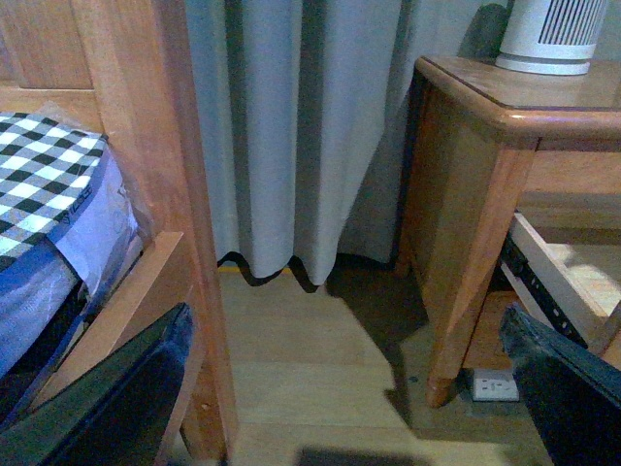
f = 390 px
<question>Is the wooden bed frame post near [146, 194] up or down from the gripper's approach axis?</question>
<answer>down</answer>
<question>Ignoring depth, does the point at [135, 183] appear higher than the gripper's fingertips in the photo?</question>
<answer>Yes.</answer>
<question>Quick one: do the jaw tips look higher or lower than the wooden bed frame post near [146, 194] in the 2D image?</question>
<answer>Lower.</answer>
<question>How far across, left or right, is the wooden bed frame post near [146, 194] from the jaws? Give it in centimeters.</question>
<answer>15.1 to the left</answer>
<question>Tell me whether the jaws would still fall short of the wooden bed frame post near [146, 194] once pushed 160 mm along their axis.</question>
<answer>Yes.</answer>
